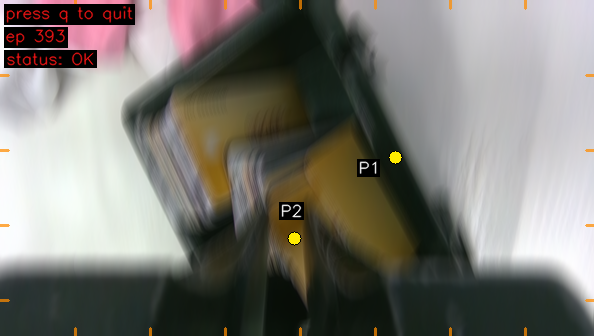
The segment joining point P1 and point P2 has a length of five centimetres.
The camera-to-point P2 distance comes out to thirteen centimetres.
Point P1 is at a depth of thirteen centimetres.
